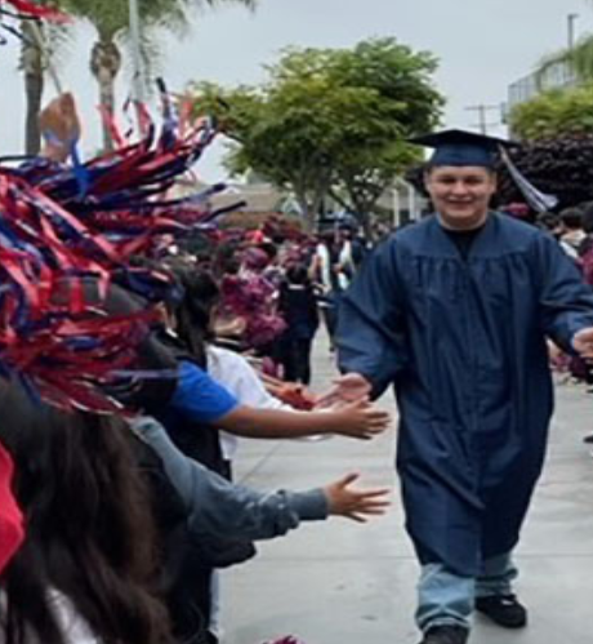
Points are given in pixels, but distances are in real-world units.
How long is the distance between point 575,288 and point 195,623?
1.12 m

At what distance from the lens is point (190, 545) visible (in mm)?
1953

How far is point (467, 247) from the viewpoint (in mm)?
2682

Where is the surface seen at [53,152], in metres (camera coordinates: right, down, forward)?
(-0.25, -0.17, 1.34)

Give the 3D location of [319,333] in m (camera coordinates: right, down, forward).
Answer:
(0.11, 0.05, 5.90)

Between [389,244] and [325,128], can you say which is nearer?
[325,128]

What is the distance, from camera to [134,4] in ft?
5.00

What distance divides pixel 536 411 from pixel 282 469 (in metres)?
1.11

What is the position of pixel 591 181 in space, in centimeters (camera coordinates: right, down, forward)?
(96, -46, 401)

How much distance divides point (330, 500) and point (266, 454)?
1.99 meters

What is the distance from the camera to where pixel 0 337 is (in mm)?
1210

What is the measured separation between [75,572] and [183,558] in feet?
1.99

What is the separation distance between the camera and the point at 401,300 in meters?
2.69

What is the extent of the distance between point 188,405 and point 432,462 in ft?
2.37

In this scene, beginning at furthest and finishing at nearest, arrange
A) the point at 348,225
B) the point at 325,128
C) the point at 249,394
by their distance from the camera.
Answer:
the point at 348,225 > the point at 249,394 > the point at 325,128

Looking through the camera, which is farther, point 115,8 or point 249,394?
point 249,394

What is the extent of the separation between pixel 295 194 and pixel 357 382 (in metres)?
0.59

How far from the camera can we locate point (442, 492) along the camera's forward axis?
2621 millimetres

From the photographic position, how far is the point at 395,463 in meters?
2.84

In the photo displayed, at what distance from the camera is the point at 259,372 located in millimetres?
2839

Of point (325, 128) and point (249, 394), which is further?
point (249, 394)

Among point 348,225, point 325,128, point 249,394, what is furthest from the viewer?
point 348,225

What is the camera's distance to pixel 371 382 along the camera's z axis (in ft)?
8.65
